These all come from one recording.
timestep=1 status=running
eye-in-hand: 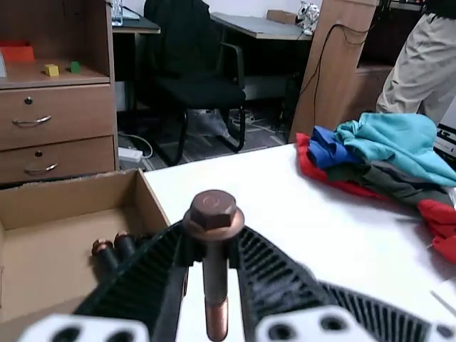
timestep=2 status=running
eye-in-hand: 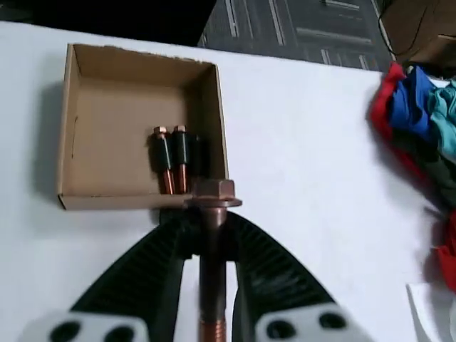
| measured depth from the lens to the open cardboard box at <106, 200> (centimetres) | 29.4 |
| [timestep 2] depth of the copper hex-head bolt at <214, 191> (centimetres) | 12.7 |
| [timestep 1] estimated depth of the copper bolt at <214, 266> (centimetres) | 12.4 |
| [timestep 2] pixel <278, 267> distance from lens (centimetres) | 9.9 |
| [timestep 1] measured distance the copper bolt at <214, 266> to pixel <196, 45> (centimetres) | 198.1 |
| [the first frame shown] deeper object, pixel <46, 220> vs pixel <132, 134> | pixel <132, 134> |
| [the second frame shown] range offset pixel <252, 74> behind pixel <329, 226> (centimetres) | 6.0 |
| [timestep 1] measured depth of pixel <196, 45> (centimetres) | 193.2 |
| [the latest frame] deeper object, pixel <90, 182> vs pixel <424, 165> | pixel <424, 165> |
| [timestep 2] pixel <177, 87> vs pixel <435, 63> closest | pixel <177, 87> |
